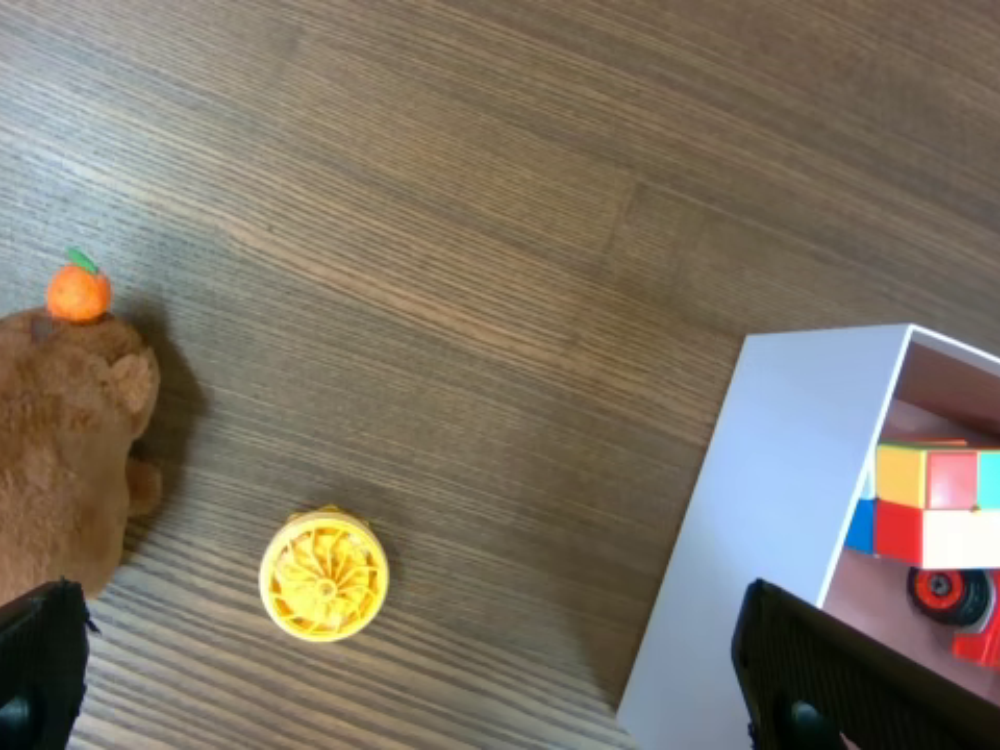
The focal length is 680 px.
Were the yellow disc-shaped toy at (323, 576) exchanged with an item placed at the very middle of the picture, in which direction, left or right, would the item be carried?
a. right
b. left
b
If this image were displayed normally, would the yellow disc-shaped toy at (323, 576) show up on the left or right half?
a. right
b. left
b
